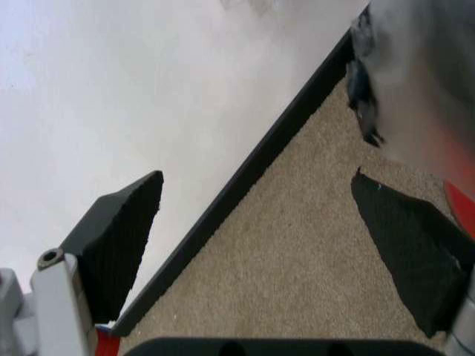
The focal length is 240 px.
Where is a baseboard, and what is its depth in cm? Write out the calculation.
Pixel: (245, 179)
Edges: (228, 181), (245, 194)
Span in the image = √((245 - 228)² + (194 - 181)²) = 21 px
True span ≈ 4.6 cm
Depth = focal length · true span / span in the image = 240 · 4.6 / 21 = 52.6 cm
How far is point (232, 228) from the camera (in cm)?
51.2
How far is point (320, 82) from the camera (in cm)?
44.1
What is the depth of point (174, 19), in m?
0.331
